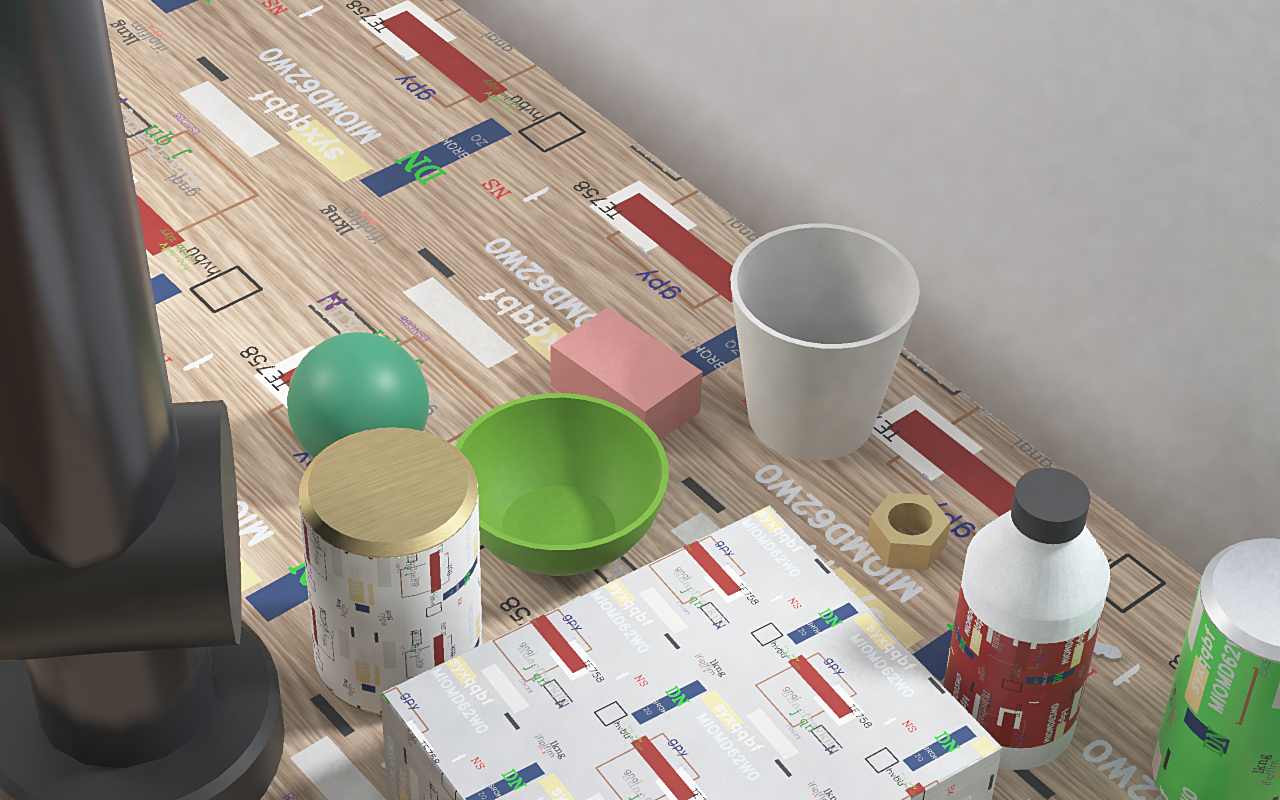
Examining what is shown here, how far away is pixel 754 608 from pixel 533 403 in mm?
175

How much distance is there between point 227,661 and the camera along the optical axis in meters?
1.05

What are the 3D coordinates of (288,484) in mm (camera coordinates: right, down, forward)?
(-167, 40, 1176)

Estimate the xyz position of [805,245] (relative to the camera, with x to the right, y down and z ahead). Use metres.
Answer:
(0.080, -0.074, 1.194)

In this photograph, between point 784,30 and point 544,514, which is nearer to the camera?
point 544,514

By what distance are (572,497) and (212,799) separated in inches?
9.63

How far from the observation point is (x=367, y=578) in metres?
1.01

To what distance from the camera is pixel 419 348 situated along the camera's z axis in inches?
49.08

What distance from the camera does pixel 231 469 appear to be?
993 millimetres

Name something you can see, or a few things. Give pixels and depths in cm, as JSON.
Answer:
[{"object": "bottle", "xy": [1029, 619], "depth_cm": 99.9}, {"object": "ball", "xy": [355, 390], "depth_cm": 113.7}]

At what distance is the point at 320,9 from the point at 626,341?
1.182 feet

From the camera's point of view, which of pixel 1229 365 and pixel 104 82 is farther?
pixel 1229 365

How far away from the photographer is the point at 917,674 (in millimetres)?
1023

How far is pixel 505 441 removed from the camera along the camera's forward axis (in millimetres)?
1165

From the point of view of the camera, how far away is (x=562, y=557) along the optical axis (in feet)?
3.60

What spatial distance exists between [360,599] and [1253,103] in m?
0.48

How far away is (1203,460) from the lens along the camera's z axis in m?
1.30

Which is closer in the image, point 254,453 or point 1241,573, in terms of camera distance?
point 1241,573
